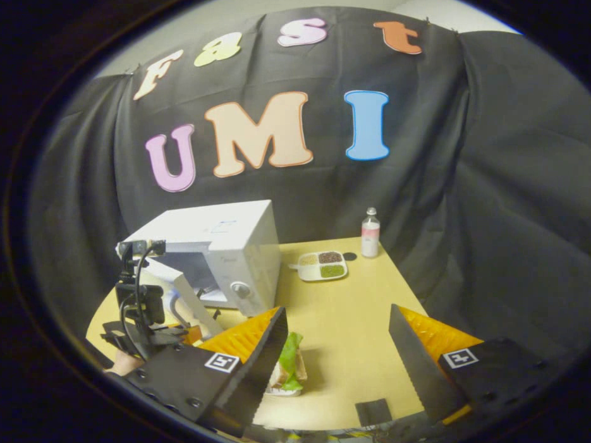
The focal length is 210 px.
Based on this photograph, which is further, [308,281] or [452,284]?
[452,284]

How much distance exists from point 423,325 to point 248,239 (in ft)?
1.171

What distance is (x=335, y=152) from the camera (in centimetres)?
66.3

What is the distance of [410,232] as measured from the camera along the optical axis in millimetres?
803

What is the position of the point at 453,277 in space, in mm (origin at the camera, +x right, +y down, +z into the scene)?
(747, 308, 712)

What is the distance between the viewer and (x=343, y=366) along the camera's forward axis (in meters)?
0.304

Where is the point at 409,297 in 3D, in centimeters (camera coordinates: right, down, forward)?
(30.6, 24.2, 45.5)

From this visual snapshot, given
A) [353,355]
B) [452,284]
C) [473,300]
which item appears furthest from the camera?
[452,284]

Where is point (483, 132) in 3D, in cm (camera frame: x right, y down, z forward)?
(66.1, -39.5, 41.9)

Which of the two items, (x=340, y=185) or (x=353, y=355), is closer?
(x=353, y=355)

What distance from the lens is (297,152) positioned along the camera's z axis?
66.9cm

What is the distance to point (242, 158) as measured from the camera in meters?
0.685

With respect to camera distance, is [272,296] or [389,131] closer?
[272,296]

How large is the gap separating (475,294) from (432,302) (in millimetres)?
360

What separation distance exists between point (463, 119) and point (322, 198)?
0.722 metres

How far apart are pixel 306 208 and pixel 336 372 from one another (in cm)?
62.7

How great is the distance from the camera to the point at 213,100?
1.922 ft

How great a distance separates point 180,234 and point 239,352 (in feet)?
1.514

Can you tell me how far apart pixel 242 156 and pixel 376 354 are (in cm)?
78.2

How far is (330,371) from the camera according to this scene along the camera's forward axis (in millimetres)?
299

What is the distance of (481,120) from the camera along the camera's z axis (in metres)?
0.404

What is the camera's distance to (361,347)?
34.3cm

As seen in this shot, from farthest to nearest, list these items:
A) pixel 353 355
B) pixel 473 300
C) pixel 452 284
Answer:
1. pixel 452 284
2. pixel 473 300
3. pixel 353 355
